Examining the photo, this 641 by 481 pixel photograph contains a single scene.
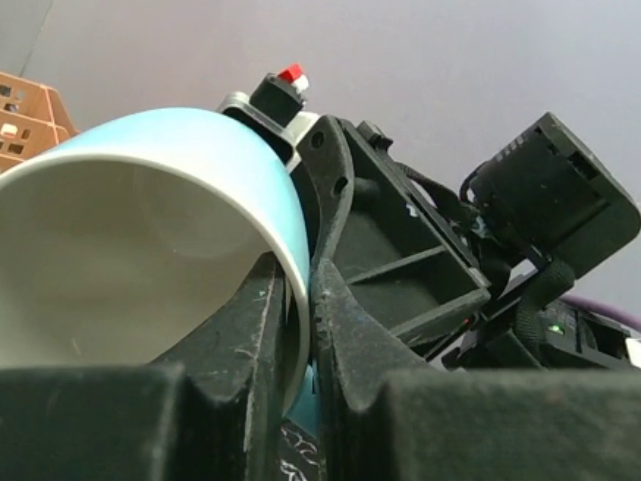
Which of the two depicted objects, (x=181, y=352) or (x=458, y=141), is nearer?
(x=181, y=352)

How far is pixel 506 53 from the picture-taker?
1.752ft

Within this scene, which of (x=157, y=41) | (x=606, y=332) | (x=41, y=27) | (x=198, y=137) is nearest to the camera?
(x=198, y=137)

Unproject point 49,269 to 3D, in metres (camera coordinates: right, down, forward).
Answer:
(-0.074, 0.008, 0.155)

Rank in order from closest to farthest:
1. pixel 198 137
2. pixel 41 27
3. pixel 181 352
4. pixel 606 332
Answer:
pixel 181 352 → pixel 198 137 → pixel 606 332 → pixel 41 27

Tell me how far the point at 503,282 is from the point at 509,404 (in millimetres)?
272

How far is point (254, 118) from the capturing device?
0.877 ft

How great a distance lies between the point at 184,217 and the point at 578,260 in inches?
7.38

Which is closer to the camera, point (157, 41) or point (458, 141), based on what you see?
point (458, 141)

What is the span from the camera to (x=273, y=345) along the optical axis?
10.2cm

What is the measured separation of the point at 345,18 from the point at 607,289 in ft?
1.231

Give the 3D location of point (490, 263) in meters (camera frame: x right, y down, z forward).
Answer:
(0.083, 0.011, 0.283)

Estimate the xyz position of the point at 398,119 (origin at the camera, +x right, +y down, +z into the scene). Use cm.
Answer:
(8.1, -12.6, 59.3)

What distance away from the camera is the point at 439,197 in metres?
0.287

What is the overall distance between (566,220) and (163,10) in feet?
1.906

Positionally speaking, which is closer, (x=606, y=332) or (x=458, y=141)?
(x=606, y=332)

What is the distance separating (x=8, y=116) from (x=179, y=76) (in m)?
0.201

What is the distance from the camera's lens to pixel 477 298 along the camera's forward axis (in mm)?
204

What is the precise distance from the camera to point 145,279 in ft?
0.600

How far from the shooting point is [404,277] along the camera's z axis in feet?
0.669

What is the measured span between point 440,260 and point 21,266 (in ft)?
0.451

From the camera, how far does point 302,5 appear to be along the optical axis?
1.979 ft

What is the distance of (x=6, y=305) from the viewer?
0.465 feet
